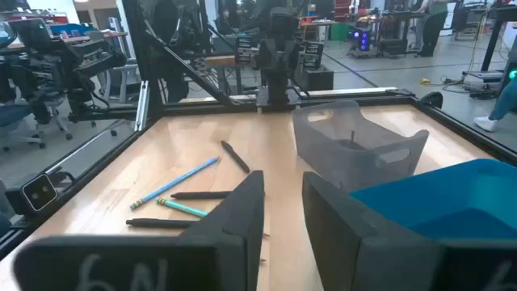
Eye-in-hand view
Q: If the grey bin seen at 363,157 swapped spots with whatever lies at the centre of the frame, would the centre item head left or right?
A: right
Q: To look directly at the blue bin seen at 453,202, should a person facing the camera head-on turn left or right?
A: left
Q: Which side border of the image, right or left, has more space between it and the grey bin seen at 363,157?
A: left
